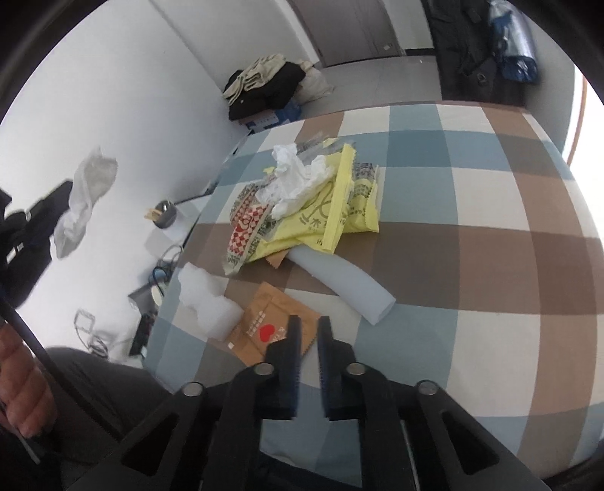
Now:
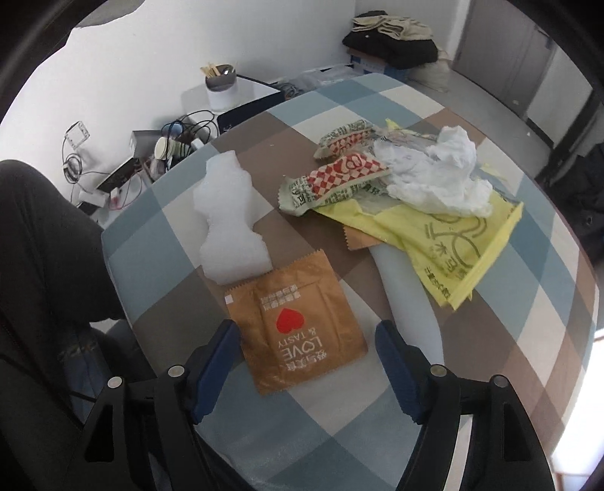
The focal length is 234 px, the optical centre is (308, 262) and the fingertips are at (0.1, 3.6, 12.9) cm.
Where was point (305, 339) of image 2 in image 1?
[280, 336]
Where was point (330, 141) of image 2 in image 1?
[232, 216]
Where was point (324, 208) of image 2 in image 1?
[252, 256]
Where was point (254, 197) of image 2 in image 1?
[213, 279]
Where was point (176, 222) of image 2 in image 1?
[181, 324]
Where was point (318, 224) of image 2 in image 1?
[255, 268]
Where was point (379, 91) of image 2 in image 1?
[256, 150]
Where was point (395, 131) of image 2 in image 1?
[271, 173]
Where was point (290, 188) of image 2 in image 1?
[226, 260]
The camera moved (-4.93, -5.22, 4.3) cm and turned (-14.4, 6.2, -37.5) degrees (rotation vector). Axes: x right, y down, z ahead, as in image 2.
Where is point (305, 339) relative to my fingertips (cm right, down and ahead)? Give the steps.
Same point in image 1: (280, 336)
Lens distortion: small
Without the rotation = (280, 336) rotated by (14.4, -6.2, 37.5) degrees = (236, 240)
Disparity in y = 240 − 339 = -99 px
Pixels from centre = 240 − 262 = -22 px
Depth = (focal length × move down − pixels from centre × move ahead) ÷ disparity = (234 × (-5.22) − (-22) × 4.3) ÷ (-99) = (-1221.48 − (-94.6)) ÷ (-99) = -1126.88 ÷ (-99) = 11.4 cm
Right of the camera ≈ -0.1 cm
Down from the camera ≈ 3.9 cm
From the fingertips = (right, down, depth) − fingertips = (-0.1, 3.9, 11.4) − (0.1, 3.6, 12.9) = (-0.2, 0.3, -1.5) cm
If I closed now, would that point be between the fingertips? yes
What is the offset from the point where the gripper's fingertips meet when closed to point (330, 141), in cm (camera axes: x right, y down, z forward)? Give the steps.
Same point in image 1: (232, 216)
Lens distortion: too large to triangulate
Depth by eye ≈ 14.4 cm
Right of the camera ≈ 1.6 cm
Down from the camera ≈ -8.3 cm
From the fingertips = (right, down, depth) − fingertips = (1.6, -8.3, 14.4) − (0.1, 3.6, 12.9) = (1.5, -11.9, 1.5) cm
If I closed now, would that point be between the fingertips? no
